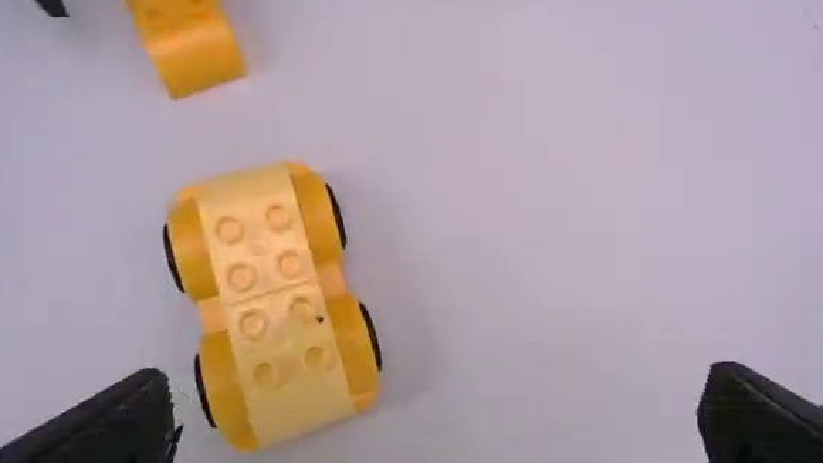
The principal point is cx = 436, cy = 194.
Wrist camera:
Query: Tell me where the wheel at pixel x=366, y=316 is, measured from the fingertips: x, y, z in cm, camera axes x right, y down, z forward.
Result: -2.6, 1.0, 10.8
